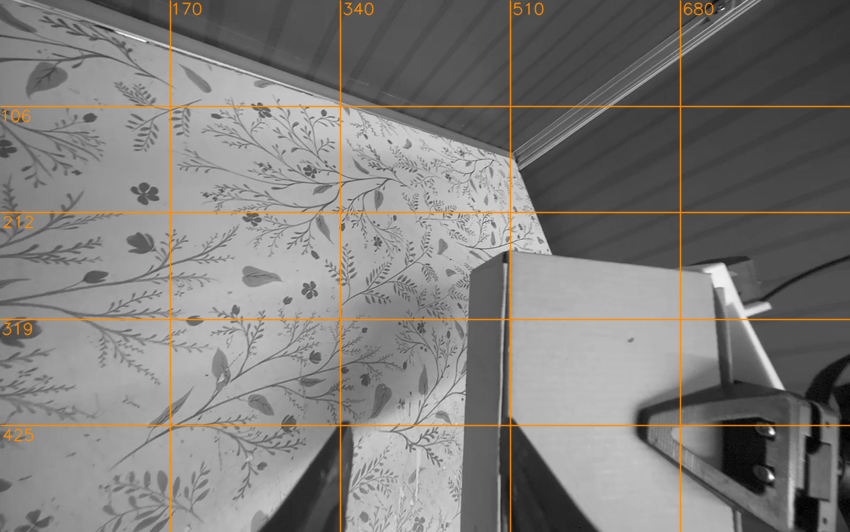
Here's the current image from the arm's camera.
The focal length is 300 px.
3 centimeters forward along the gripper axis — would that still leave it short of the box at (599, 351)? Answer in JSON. {"answer": true}
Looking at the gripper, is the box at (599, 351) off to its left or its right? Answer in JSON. {"answer": "right"}
